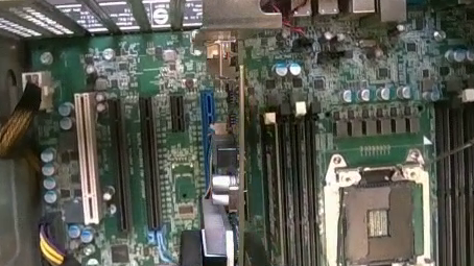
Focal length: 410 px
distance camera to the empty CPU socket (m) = 0.287
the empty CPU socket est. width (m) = 0.048
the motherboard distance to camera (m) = 0.281
